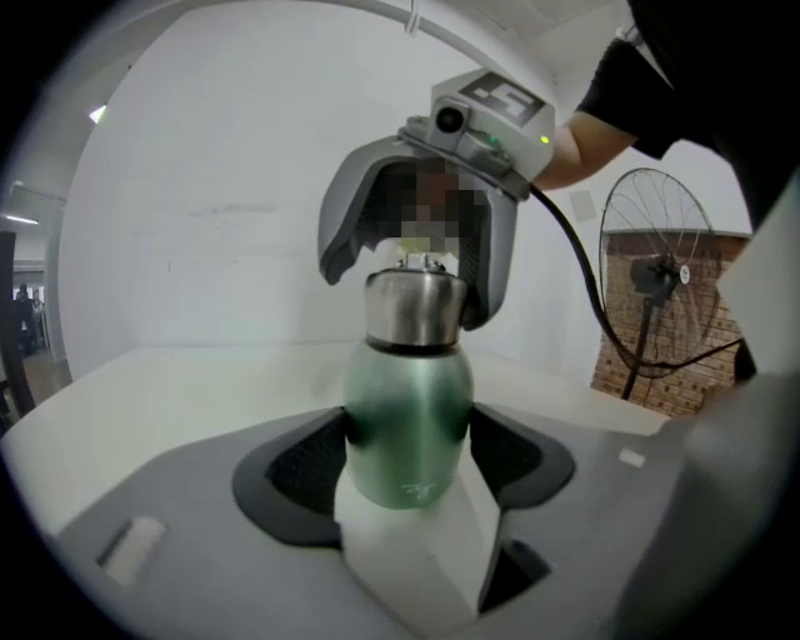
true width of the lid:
0.050 metres.
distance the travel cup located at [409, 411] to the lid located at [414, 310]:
0.050 metres.
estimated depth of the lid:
0.087 metres.
